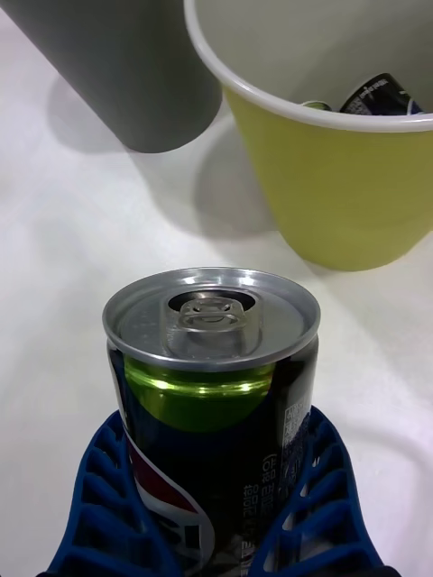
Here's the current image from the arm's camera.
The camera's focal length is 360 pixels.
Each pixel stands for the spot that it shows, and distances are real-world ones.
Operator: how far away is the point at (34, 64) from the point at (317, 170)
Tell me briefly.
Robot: About 59.9 cm.
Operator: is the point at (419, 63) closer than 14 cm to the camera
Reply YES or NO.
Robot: NO
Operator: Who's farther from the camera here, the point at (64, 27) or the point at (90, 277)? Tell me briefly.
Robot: That would be the point at (90, 277).
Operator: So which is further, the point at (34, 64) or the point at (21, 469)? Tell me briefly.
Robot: That's the point at (34, 64).
